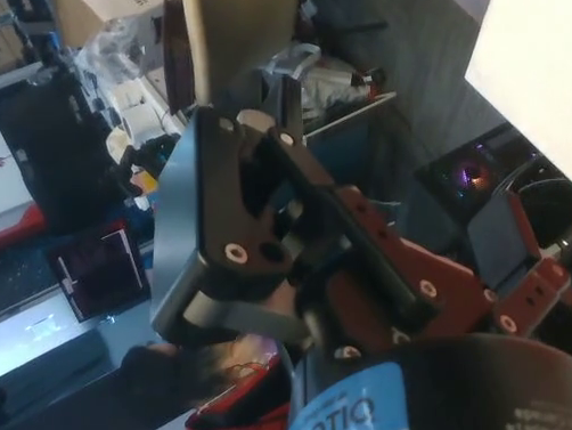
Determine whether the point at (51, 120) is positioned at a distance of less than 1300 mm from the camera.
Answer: no
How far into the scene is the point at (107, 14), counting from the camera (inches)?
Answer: 75.4 in
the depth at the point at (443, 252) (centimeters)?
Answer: 163.3 cm
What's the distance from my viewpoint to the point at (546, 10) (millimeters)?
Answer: 686 mm
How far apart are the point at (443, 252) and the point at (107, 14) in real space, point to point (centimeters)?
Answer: 109.2 cm
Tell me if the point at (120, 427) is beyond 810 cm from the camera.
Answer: no
